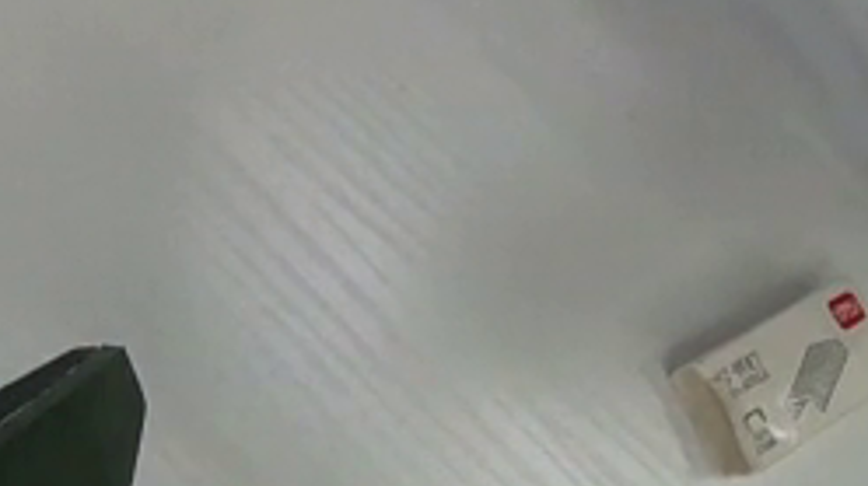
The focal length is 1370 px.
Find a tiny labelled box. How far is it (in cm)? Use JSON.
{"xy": [761, 393], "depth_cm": 33.1}
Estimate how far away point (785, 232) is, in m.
0.361
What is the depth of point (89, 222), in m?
0.294
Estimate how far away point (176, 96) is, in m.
0.307
